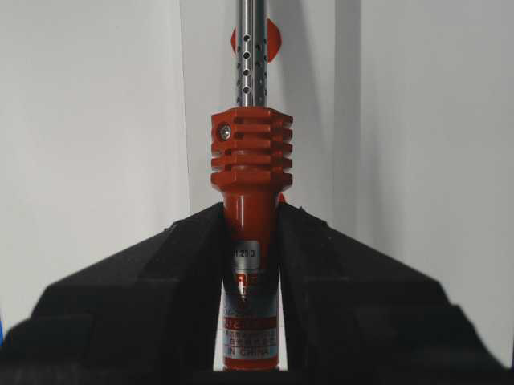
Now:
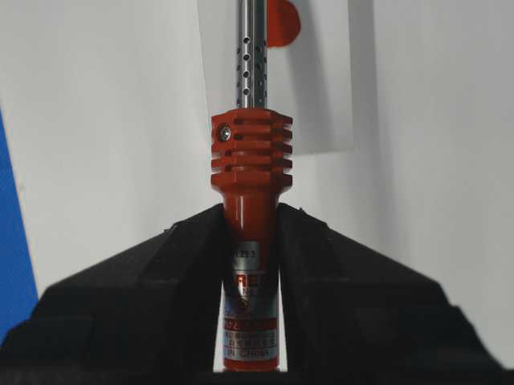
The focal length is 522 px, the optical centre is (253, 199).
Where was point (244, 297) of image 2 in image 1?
moved
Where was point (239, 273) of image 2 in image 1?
moved
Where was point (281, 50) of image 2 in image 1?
hidden
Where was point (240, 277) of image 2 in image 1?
moved
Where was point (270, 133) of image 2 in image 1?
moved
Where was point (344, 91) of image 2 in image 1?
hidden
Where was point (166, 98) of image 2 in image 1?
hidden
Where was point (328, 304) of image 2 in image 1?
on the gripper
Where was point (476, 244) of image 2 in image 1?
out of view
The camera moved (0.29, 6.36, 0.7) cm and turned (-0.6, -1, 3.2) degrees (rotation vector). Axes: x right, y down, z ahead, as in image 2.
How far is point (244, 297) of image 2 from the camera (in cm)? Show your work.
In image 1: it moved, so can't triangulate
Depth by eye ≈ 14.6 cm
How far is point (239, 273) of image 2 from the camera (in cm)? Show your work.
In image 1: it moved, so can't triangulate
Depth by eye ≈ 14.7 cm
